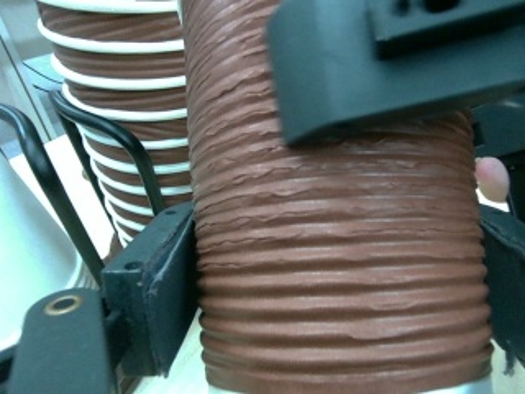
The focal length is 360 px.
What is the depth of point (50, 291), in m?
0.154
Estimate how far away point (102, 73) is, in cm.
14.0
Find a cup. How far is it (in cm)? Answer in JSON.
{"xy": [338, 271], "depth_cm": 5.9}
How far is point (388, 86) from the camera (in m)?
0.056
